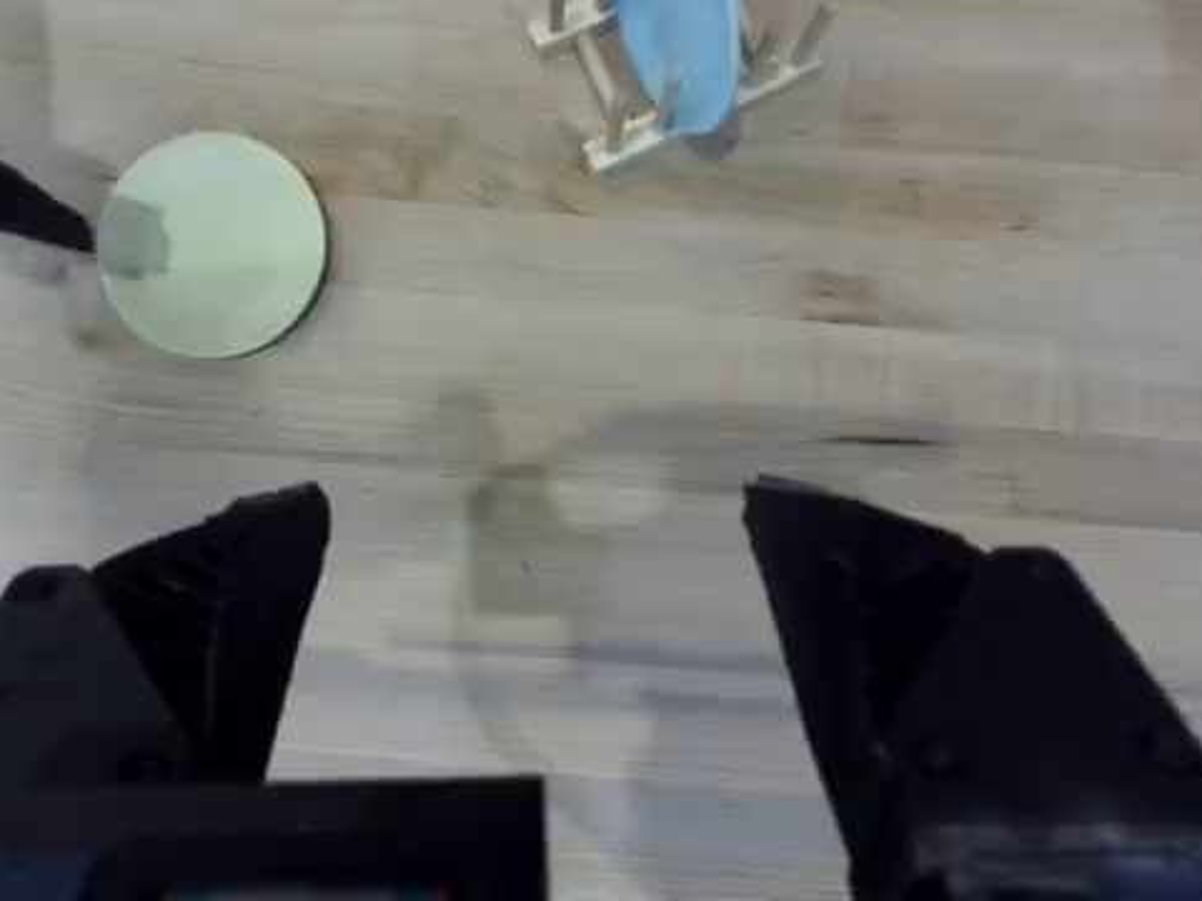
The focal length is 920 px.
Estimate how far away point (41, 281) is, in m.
0.468
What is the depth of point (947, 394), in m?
0.463
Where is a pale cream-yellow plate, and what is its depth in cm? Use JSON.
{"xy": [214, 244], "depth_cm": 46.7}
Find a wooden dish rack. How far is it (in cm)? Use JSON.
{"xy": [617, 148], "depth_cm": 45.2}
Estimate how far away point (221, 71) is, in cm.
47.2
